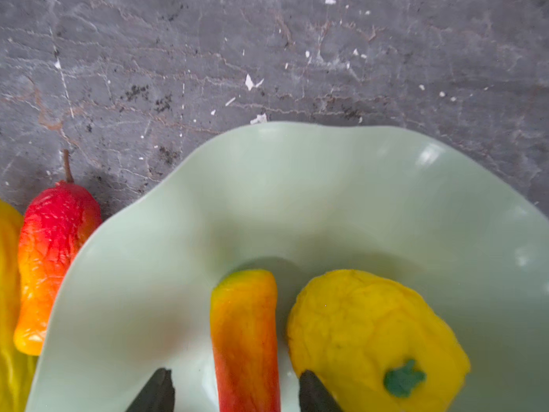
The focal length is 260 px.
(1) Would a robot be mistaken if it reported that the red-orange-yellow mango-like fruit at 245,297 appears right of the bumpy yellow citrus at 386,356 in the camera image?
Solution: yes
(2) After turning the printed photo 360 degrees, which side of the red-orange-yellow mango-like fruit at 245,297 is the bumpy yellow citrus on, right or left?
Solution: right
